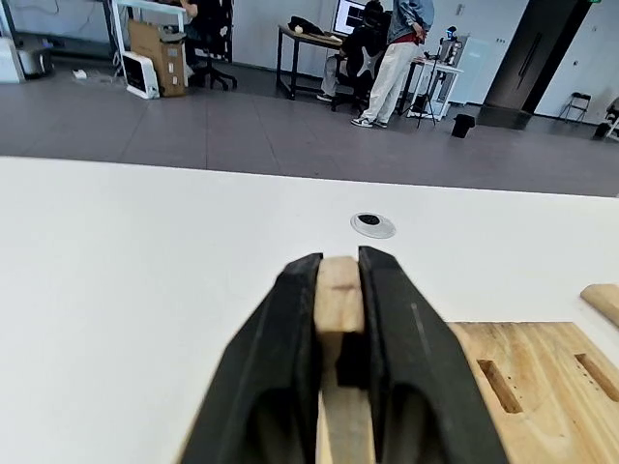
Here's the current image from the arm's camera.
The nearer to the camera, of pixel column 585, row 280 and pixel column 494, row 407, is pixel column 494, row 407.
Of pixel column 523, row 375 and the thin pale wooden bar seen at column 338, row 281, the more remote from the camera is pixel column 523, row 375.
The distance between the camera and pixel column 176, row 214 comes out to 13 inches.
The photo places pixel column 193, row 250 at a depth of 12 inches.
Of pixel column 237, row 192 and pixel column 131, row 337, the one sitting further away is pixel column 237, row 192.
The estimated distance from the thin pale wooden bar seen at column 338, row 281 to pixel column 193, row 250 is 10 inches.
